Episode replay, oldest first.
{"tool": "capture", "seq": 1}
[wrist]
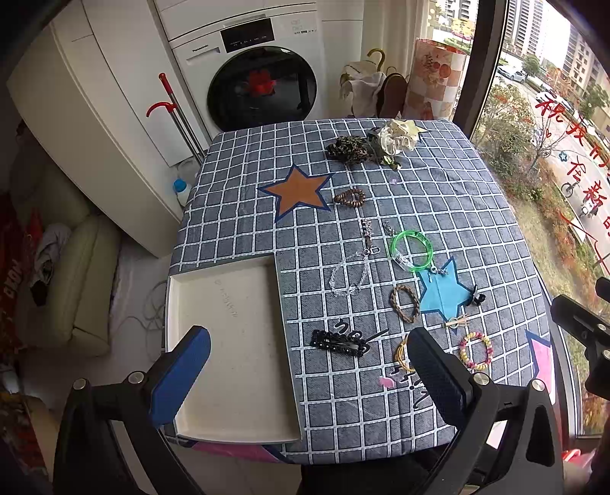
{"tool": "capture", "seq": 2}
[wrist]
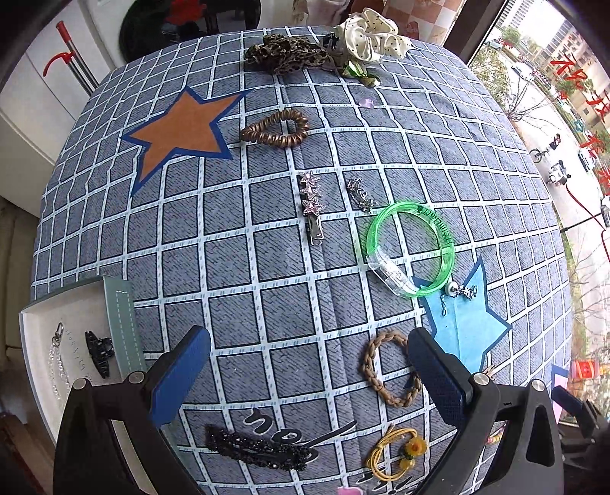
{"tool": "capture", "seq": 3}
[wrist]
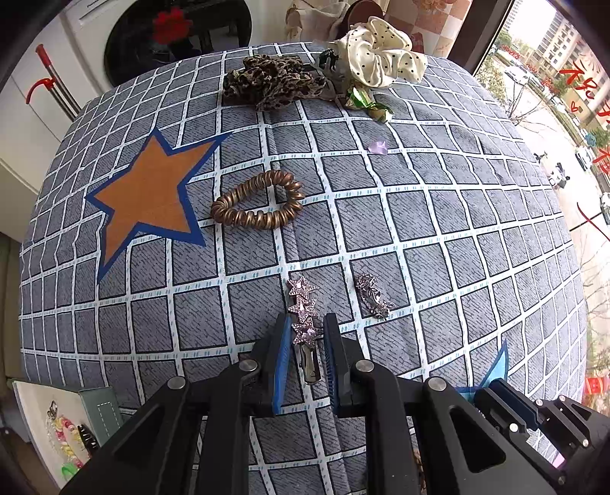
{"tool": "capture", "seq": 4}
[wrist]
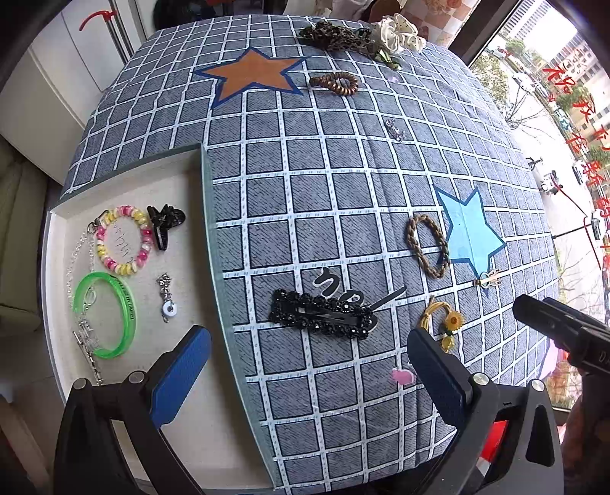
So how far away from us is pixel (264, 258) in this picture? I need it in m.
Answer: About 0.189 metres.
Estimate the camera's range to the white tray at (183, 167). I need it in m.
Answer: Maybe 0.184 metres.
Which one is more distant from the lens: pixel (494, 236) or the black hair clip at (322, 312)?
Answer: The more distant is pixel (494, 236).
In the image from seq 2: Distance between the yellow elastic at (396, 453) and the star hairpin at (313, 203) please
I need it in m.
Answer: Roughly 0.223 metres.
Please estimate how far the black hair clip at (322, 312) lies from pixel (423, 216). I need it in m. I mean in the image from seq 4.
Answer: Looks like 0.135 metres.
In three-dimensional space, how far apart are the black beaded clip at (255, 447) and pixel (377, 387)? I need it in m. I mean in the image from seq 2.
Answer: Approximately 0.104 metres.
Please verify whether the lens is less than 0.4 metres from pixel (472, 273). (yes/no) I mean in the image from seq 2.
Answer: yes
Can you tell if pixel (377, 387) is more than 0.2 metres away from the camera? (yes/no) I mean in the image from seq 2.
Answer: no
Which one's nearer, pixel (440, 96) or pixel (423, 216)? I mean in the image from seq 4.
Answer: Looks like pixel (423, 216).
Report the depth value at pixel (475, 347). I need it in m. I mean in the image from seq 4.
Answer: I'd estimate 0.199 metres.
